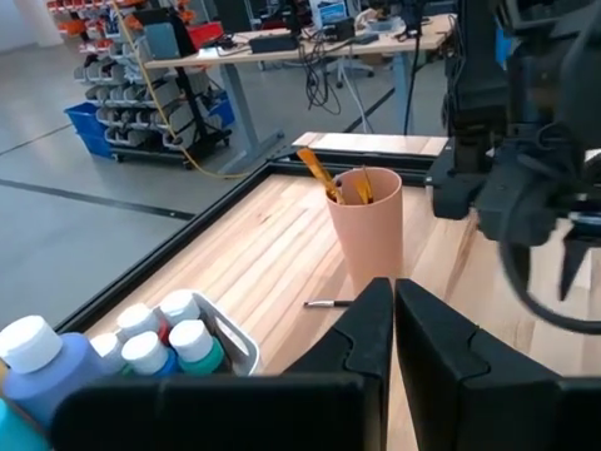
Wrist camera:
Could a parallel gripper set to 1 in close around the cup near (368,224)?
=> no
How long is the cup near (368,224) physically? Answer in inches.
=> 5 in
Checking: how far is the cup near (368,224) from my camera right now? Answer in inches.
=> 15 in
